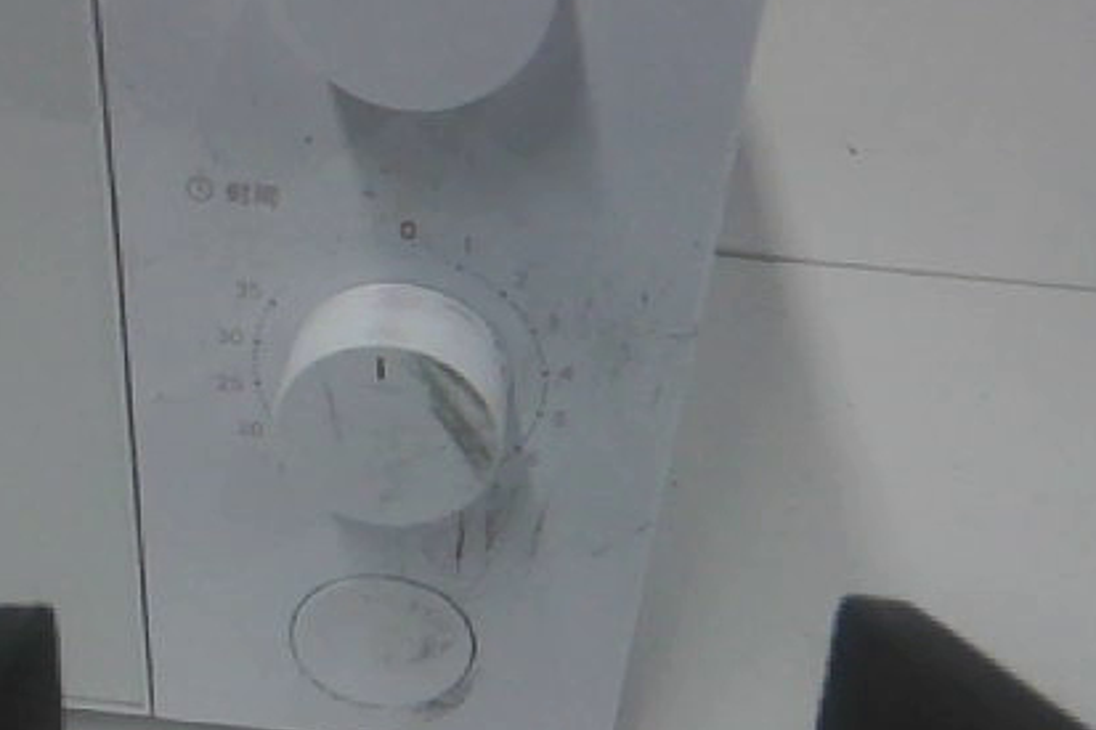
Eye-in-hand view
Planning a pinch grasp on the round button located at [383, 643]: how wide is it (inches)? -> About 1.4 in.
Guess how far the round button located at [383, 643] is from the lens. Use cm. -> About 25.6 cm.
